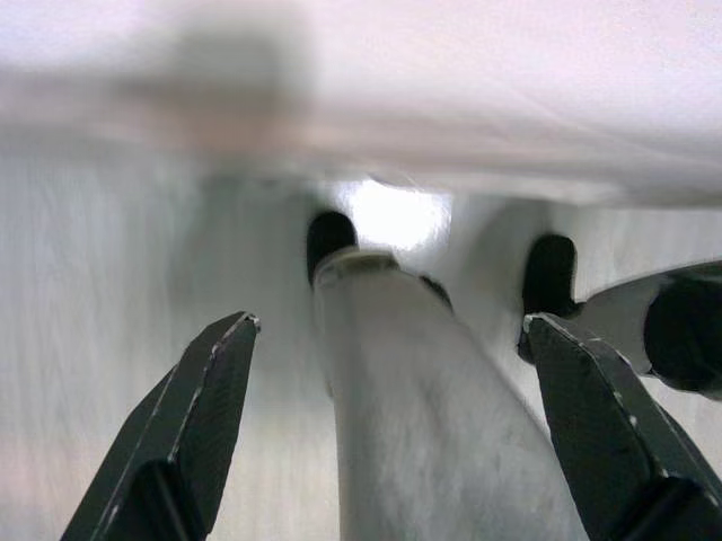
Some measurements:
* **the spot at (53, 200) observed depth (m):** 0.58
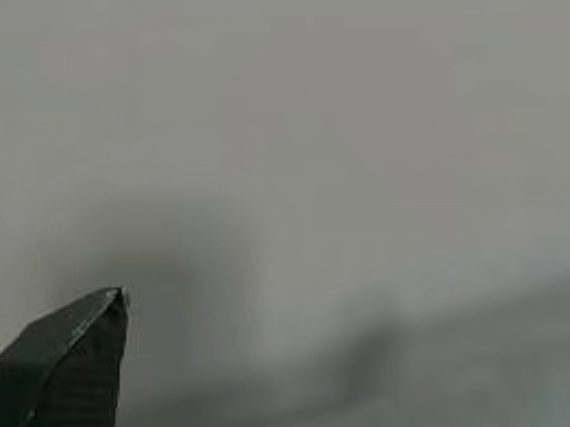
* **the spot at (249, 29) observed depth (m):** 0.30
